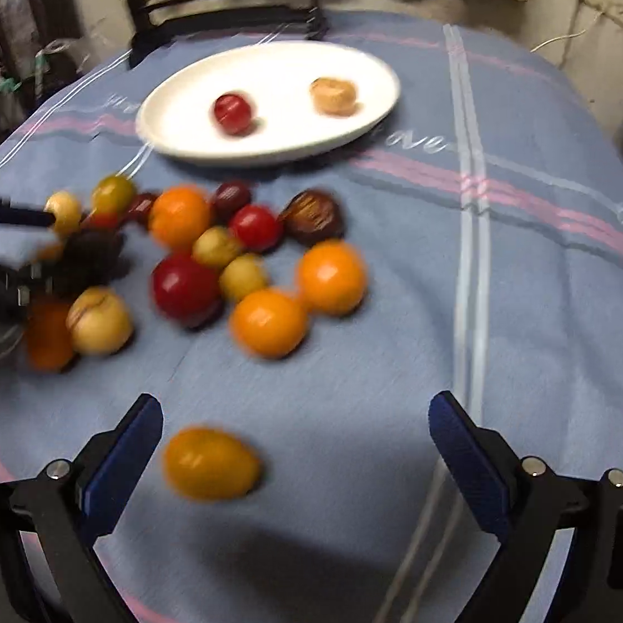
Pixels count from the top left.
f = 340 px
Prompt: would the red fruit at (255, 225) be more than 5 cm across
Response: No.

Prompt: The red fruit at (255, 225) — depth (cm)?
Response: 20.0 cm.

